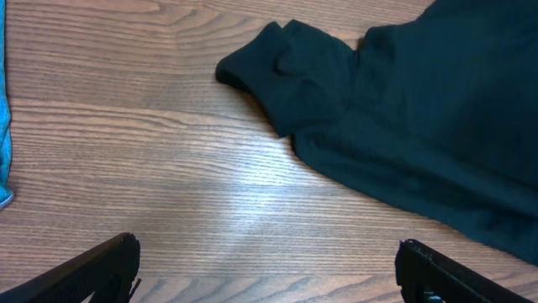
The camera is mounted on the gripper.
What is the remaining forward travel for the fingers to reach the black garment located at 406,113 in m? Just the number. 0.245
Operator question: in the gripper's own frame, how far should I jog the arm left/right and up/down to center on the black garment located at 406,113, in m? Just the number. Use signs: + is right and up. [0.165, -0.030]
